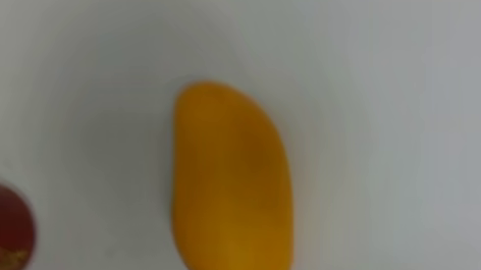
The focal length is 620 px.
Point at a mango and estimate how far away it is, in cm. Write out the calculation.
Pixel: (231, 193)
Edge pixels: (173, 195), (291, 195)
Size in the image = 291 - 173 = 118 px
Actual size ~ 6.4 cm
Depth = focal length * actual size / size in the image = 620 * 6.4 / 118 = 33.6 cm
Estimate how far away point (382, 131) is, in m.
0.341
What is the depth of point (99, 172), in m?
0.374
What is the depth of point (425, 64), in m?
0.338
